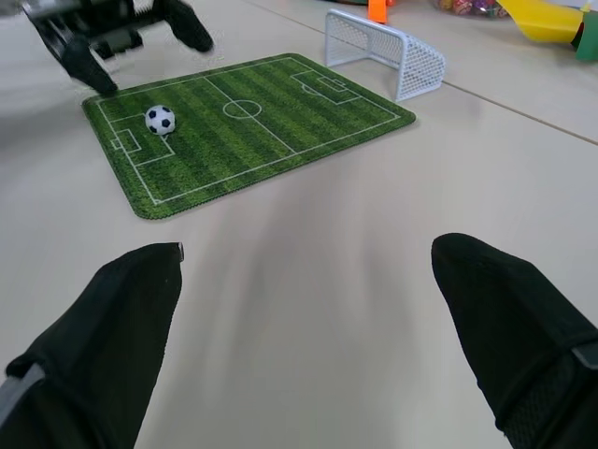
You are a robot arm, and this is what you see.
Question: Which is closest to the camera between point [284, 41] and point [342, 103]? Use a full sentence.
Answer: Looking at point [284, 41] and point [342, 103], what sits nearer the lens is point [342, 103].

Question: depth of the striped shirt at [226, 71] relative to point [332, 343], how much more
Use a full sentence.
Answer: I can't answer that: there isn't a striped shirt in the photo.

Question: Give a pixel on the mat, and its distance along the optical axis in cm.
Answer: [272, 130], 29.1 centimeters

